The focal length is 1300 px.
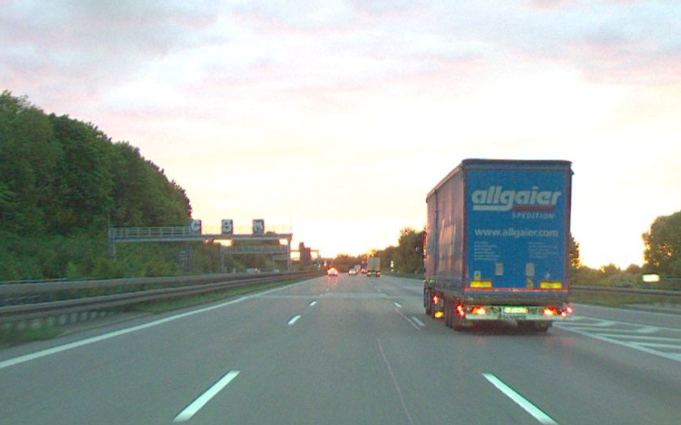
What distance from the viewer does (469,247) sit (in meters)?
29.3

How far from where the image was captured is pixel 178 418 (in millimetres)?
13184

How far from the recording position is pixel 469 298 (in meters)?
29.6

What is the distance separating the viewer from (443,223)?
37.6 meters

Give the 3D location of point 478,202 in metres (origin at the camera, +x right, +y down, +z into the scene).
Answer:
(3.16, -0.21, 29.57)

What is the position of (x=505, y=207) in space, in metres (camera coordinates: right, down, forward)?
(3.79, -0.11, 29.69)

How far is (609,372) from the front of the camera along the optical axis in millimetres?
19304

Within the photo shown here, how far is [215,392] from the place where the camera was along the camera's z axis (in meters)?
16.0

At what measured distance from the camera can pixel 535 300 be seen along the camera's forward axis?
3237cm

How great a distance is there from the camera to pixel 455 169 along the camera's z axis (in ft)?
111

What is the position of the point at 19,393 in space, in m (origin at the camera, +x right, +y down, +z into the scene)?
(-3.88, 2.09, 15.77)

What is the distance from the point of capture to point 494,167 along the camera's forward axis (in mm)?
29731
